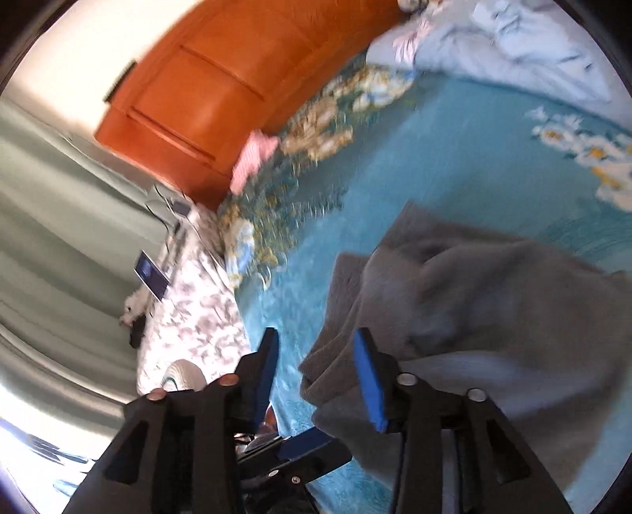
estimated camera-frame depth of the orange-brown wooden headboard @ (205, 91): 554 mm.
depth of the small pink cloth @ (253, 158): 676 mm.
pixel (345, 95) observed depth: 523 mm.
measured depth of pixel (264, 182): 596 mm.
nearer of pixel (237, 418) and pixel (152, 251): Pixel (237, 418).
